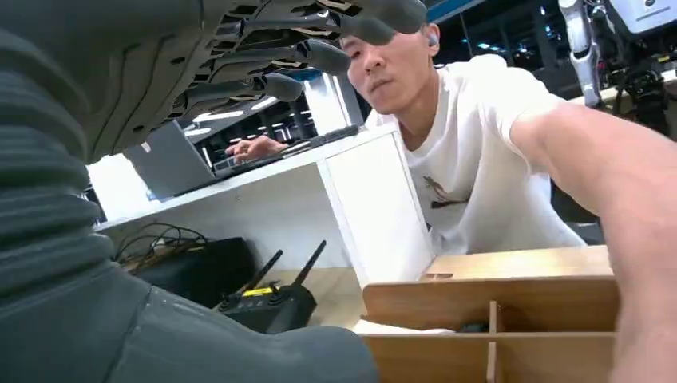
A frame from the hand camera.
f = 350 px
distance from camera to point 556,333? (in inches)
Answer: 7.0 inches
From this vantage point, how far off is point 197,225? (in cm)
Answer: 90.7 centimeters
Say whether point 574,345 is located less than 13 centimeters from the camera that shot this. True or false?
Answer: False
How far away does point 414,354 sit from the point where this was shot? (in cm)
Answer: 22.0 centimeters
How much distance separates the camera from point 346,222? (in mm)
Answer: 450 millimeters
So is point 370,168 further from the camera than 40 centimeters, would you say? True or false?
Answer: True
